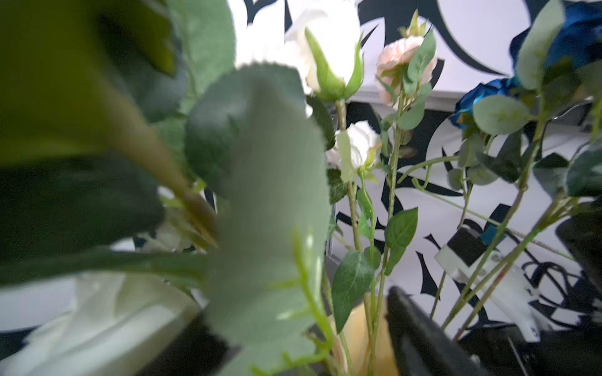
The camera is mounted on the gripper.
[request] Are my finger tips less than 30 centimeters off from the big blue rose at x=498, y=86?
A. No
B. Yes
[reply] B.
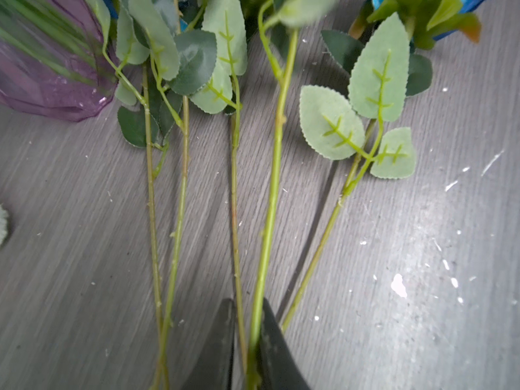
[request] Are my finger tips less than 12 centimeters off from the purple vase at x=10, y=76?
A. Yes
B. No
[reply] B.
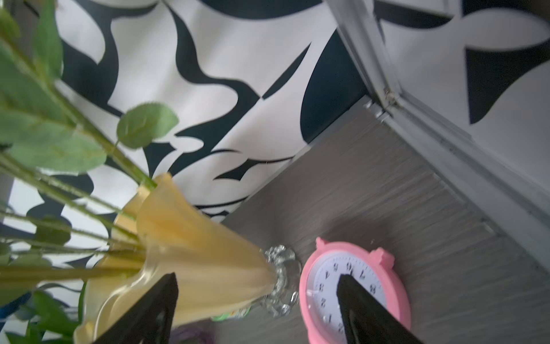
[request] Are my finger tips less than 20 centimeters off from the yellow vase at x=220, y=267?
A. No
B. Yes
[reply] B.
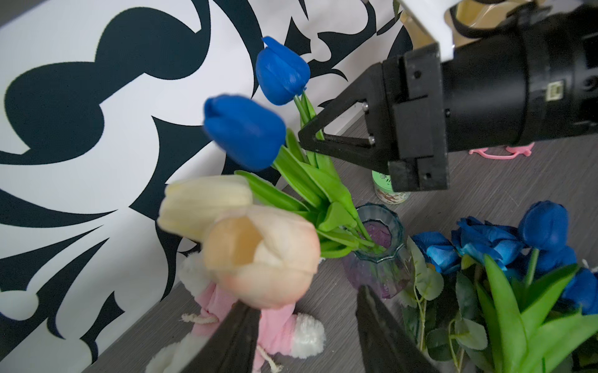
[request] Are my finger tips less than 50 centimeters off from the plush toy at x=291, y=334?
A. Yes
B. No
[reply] A.
